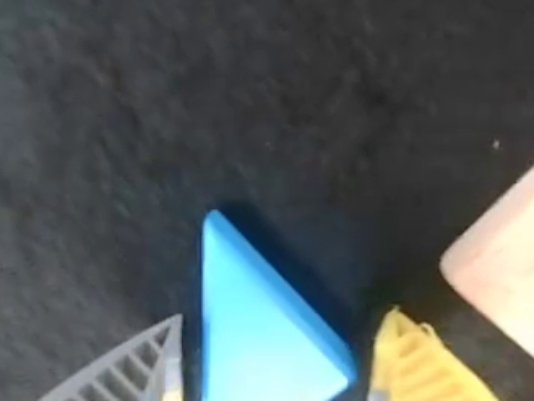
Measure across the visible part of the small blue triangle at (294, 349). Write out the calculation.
Actual span ≈ 2.1 cm
Edges: (202, 348), (350, 350)
Apparent span = √((350 − 202)² + (350 − 348)²) = 148 px
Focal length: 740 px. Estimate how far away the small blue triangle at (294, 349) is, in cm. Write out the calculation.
Distance = focal length × actual span / apparent span = 740 × 2.1 / 148 = 10.5 cm
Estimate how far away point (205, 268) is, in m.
0.103
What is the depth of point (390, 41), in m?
0.094
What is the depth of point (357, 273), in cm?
10.6
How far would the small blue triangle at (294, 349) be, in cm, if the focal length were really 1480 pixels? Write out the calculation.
Distance = focal length × actual span / apparent span = 1480 × 2.1 / 148 = 21.0 cm
